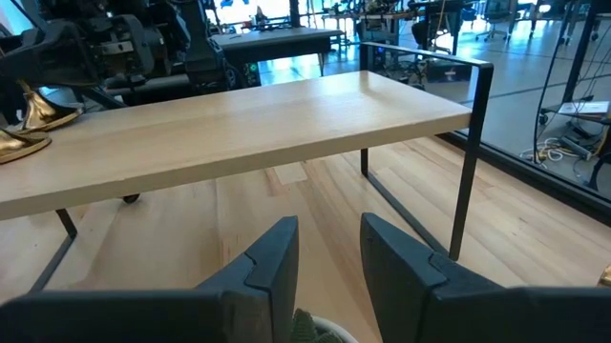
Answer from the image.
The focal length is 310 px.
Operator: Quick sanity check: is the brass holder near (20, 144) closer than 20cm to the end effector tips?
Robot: No.
